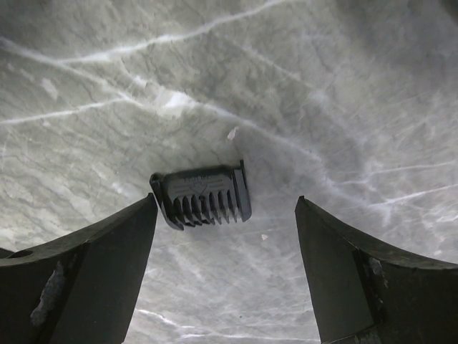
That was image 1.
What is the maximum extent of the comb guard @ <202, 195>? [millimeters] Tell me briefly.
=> From one end to the other, the comb guard @ <202, 195> is roughly 49 millimetres.
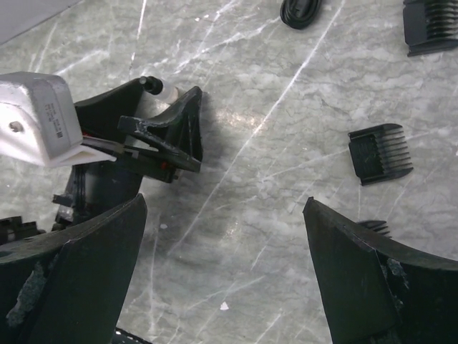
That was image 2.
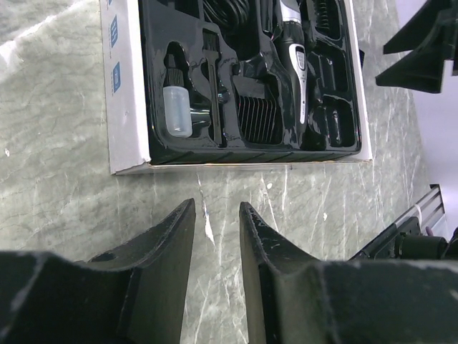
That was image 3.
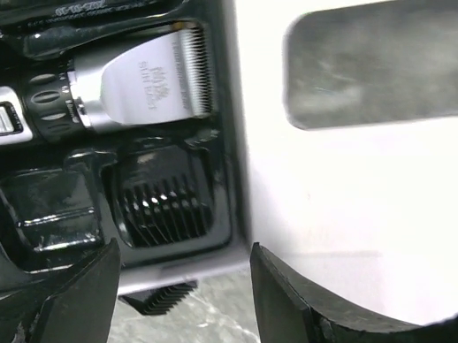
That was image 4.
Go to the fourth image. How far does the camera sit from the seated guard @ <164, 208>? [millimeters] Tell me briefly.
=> The seated guard @ <164, 208> has a depth from the camera of 181 millimetres.
